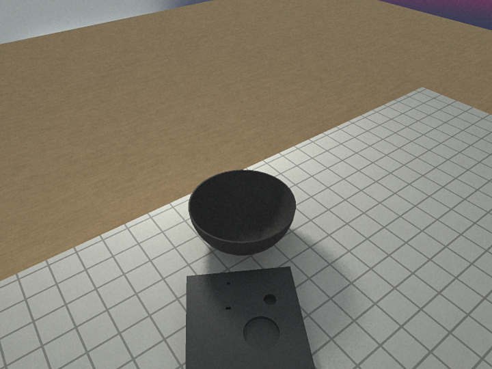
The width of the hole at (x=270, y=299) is 2.0 cm.
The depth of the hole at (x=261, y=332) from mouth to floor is 0.7 cm.
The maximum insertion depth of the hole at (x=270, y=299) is 1.2 cm.
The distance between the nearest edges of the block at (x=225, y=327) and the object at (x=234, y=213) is 2.6 cm.
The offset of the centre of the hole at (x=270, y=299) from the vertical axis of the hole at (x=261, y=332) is 5.9 cm.
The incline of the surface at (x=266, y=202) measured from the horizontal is 52°.
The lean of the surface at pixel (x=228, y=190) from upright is 28°.
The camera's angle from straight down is 50°.
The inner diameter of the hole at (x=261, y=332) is 5.4 cm.
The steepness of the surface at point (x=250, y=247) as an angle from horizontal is 79°.
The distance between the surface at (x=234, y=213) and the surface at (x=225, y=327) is 25.9 cm.
